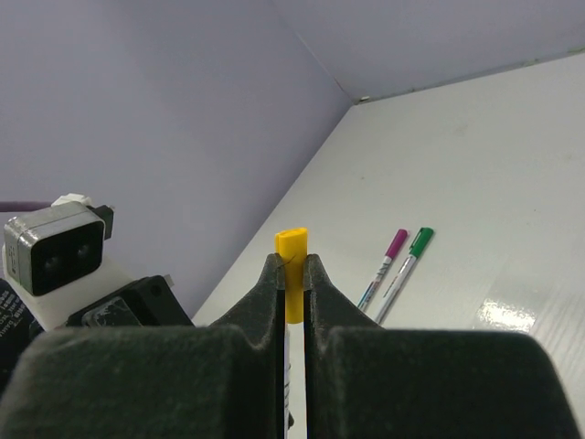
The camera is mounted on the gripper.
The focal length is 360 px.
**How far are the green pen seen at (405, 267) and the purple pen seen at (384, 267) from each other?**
Somewhere around 3.4 centimeters.

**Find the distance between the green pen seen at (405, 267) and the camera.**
Estimated at 41.7 centimeters.

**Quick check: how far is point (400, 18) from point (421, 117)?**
They're about 17.4 centimeters apart.

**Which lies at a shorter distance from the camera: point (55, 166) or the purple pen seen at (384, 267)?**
The purple pen seen at (384, 267) is nearer the lens.

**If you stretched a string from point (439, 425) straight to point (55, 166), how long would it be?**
Roughly 75.9 centimeters in a straight line.

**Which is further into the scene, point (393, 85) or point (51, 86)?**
Point (393, 85) is the more distant one.

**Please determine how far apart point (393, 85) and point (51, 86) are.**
About 64.6 centimeters.

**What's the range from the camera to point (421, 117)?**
61.5 centimeters or so.

